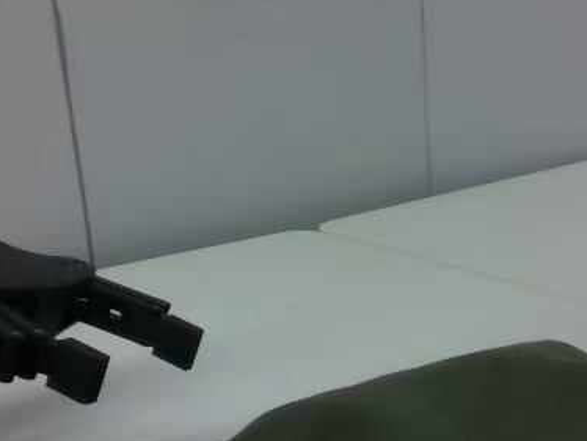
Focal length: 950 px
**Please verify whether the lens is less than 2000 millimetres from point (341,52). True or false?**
true

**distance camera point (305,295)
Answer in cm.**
71.7 centimetres

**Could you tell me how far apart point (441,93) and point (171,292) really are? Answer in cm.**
45.5 centimetres

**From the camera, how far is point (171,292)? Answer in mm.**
757 millimetres

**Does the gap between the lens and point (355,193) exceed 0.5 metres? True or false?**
true

